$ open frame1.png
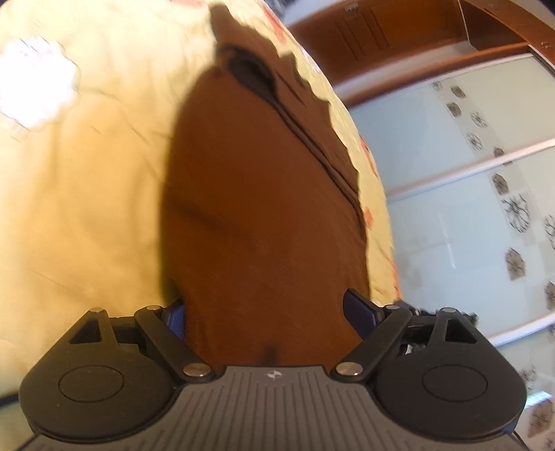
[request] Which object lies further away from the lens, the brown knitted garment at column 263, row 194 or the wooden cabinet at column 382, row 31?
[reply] the wooden cabinet
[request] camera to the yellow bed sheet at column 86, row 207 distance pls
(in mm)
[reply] 102 millimetres
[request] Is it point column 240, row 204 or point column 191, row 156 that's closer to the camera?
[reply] point column 191, row 156
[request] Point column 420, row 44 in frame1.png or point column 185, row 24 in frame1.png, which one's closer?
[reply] point column 185, row 24 in frame1.png
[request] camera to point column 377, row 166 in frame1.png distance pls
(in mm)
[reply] 1306 millimetres
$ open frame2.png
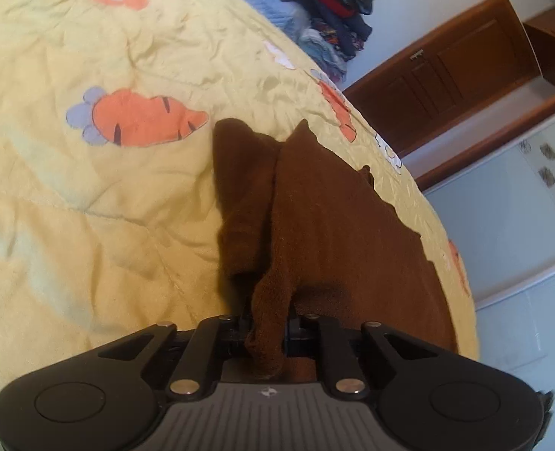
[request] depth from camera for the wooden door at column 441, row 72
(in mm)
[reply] 1857 millimetres
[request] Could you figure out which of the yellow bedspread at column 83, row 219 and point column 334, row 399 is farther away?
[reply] the yellow bedspread at column 83, row 219
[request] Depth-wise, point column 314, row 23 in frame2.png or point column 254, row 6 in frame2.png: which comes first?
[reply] point column 254, row 6 in frame2.png
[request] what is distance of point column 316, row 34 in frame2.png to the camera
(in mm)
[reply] 1501 millimetres
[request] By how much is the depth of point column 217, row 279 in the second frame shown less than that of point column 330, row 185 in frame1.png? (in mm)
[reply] 260 millimetres
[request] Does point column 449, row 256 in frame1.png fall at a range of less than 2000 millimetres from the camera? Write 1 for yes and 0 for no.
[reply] 1
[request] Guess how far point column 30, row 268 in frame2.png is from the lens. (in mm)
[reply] 81 millimetres
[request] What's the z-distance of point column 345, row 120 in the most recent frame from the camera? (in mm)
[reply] 447 millimetres
